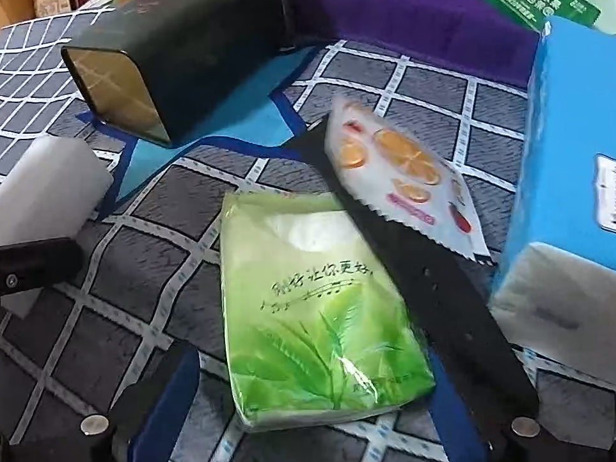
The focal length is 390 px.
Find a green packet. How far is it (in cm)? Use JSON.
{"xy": [320, 340], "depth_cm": 10.7}
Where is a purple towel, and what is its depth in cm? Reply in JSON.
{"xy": [434, 16], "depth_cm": 19.0}
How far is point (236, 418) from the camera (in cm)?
11.7
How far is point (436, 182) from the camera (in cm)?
14.2
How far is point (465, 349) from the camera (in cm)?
10.4
